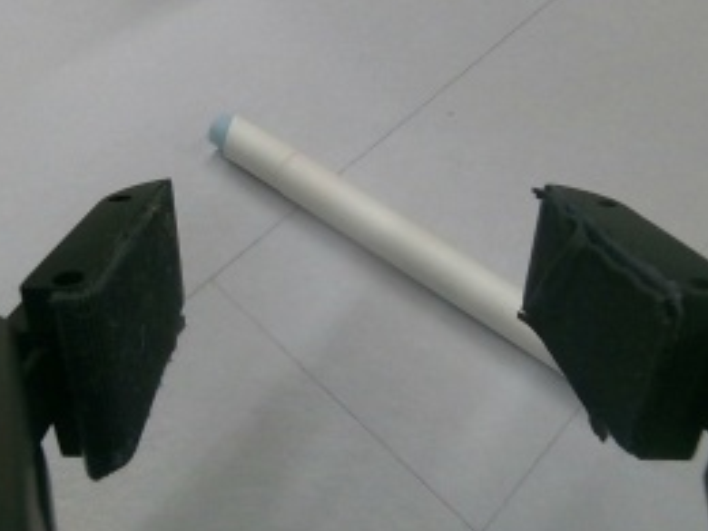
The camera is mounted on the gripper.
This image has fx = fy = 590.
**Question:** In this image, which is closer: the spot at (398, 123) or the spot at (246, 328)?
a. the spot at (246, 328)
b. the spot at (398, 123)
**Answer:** a

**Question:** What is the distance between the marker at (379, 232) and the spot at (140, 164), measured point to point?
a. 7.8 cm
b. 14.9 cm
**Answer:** a

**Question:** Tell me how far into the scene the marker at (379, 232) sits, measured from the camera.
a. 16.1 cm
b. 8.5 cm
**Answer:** a

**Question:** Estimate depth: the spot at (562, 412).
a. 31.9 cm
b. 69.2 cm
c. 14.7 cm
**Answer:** c

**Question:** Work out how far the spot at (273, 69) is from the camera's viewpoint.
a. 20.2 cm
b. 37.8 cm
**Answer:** a

